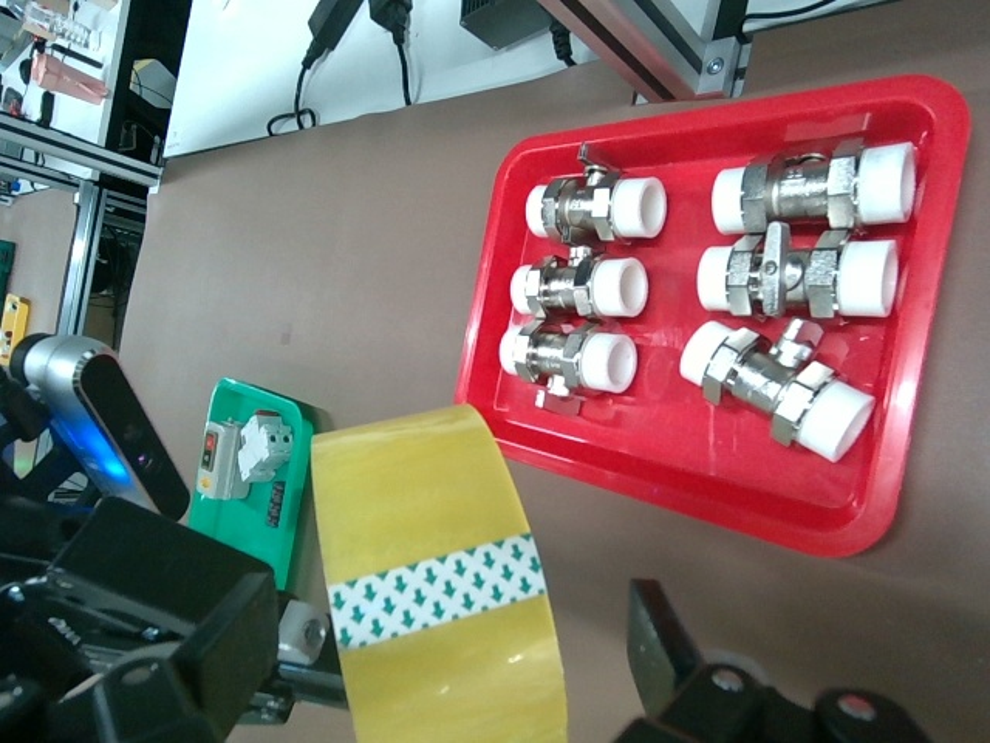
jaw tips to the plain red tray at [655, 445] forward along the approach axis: 25.4 cm
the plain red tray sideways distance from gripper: Right 12.3 cm
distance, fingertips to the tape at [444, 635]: 2.3 cm
